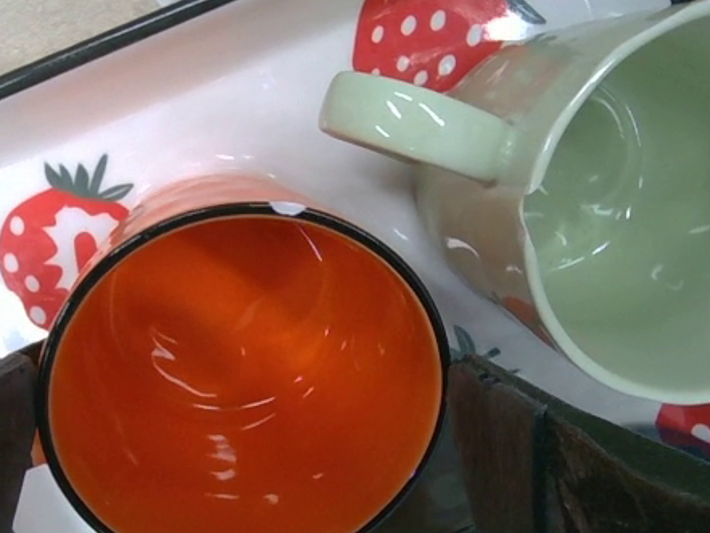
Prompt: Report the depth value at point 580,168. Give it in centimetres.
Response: 24.2 cm

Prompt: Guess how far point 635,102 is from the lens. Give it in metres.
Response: 0.224 m

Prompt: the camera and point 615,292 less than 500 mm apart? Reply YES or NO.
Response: YES

